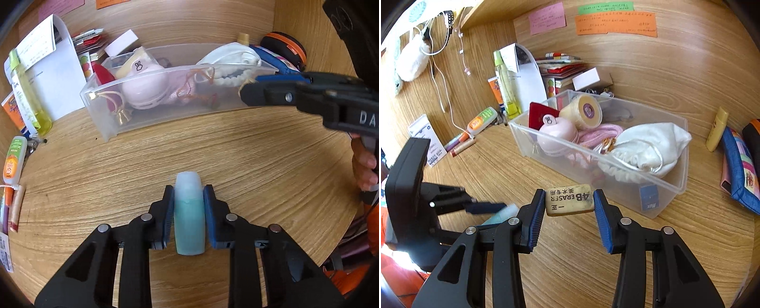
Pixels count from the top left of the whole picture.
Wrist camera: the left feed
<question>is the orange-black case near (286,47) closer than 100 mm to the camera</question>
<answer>Nope.</answer>
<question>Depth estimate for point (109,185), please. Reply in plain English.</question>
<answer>Point (109,185) sits 129 mm from the camera.</answer>
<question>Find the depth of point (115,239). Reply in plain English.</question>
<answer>The range from the camera to point (115,239) is 64 mm.</answer>
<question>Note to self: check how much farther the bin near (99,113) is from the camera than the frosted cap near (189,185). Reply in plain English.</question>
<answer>The distance from the camera to the bin near (99,113) exceeds that to the frosted cap near (189,185) by 22 mm.</answer>
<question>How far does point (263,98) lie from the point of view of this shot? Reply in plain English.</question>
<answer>Relative to the camera, point (263,98) sits at a depth of 87 mm.</answer>
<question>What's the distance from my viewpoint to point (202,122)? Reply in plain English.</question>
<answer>Point (202,122) appears at a camera distance of 184 mm.</answer>
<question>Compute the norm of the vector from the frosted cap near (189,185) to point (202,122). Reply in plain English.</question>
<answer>As the crow flies, the frosted cap near (189,185) to point (202,122) is 99 mm.</answer>
